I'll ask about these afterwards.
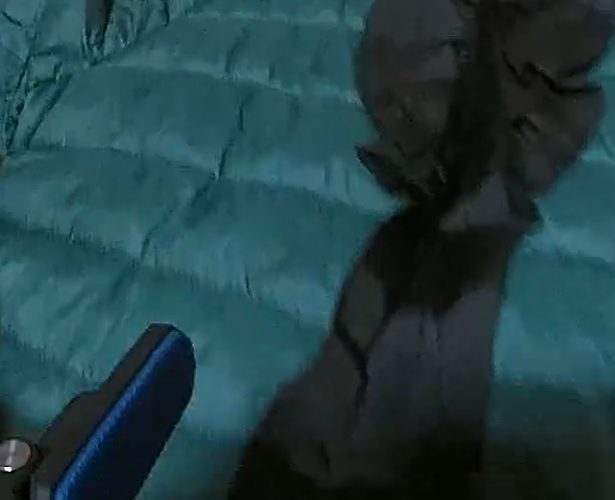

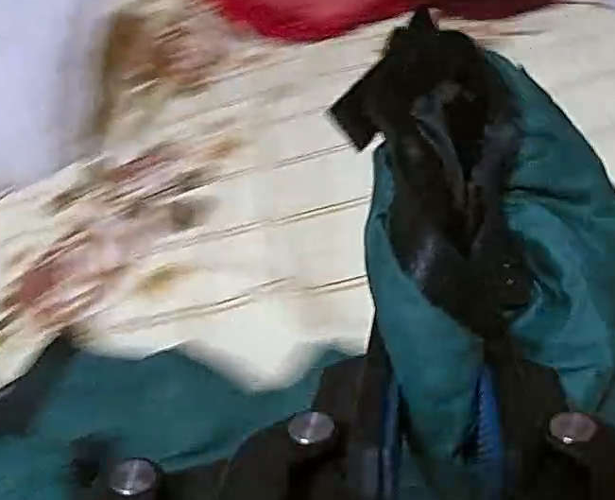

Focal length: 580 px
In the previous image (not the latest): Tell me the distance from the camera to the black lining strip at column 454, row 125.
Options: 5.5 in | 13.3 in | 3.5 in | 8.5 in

8.5 in

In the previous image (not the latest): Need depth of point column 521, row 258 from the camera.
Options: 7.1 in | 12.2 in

7.1 in

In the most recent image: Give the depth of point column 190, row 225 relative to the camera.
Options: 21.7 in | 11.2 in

21.7 in

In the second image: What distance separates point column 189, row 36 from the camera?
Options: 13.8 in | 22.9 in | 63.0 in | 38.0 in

38.0 in

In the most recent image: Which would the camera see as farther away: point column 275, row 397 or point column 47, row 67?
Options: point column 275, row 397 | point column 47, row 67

point column 47, row 67

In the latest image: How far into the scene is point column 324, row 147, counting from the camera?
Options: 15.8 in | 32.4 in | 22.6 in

22.6 in

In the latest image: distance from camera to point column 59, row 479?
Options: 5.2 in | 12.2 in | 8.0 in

12.2 in

